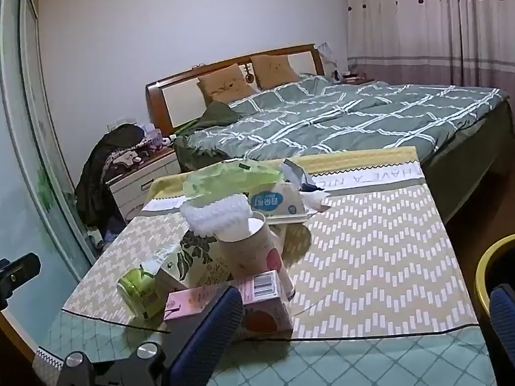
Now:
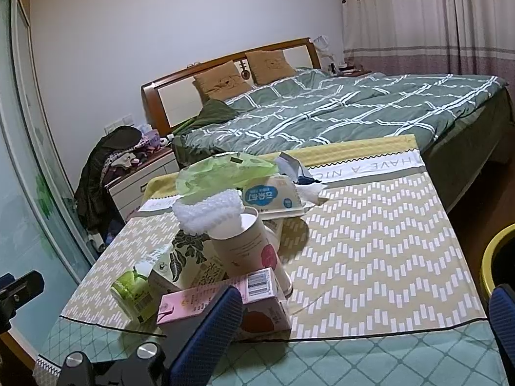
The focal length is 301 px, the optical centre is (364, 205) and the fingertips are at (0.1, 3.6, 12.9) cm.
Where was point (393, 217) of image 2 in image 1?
[393, 226]
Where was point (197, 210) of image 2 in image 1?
[207, 213]
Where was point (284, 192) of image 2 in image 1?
[289, 198]
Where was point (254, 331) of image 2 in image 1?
[258, 330]
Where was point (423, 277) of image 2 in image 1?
[419, 284]
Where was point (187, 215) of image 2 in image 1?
[197, 218]
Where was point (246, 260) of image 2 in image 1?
[252, 262]
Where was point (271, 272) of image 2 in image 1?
[276, 274]
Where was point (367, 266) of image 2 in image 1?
[367, 272]
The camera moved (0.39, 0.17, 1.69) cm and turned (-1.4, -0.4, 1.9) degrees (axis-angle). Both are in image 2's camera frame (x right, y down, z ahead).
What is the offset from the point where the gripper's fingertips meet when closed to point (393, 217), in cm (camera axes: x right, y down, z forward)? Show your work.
In image 1: (393, 226)
Lens distortion: small
Without the rotation = (393, 226) rotated by (1.4, 0.4, -1.9) degrees = (396, 218)
Disparity in x = 396 - 393 = 3 px, too small to triangulate
Depth by eye: about 38.8 cm
Right of the camera = (x - centre x) * depth / focal length = (393 - 364) * 38.8 / 301 = 3.7 cm
Down from the camera = (y - centre y) * depth / focal length = (217 - 205) * 38.8 / 301 = 1.5 cm
From the fingertips = (right, down, depth) - fingertips = (3.7, 1.5, 38.8) - (0.1, 3.6, 12.9) = (3.6, -2.1, 25.9) cm
Between the fingers? no
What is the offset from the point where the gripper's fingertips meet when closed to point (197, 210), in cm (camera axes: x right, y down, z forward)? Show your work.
In image 1: (207, 213)
Lens distortion: too large to triangulate
Depth by eye: about 24.8 cm
Right of the camera: about -15.5 cm
Down from the camera: about 0.5 cm
From the fingertips = (right, down, depth) - fingertips = (-15.5, 0.5, 24.8) - (0.1, 3.6, 12.9) = (-15.6, -3.1, 11.9) cm
Between the fingers? no
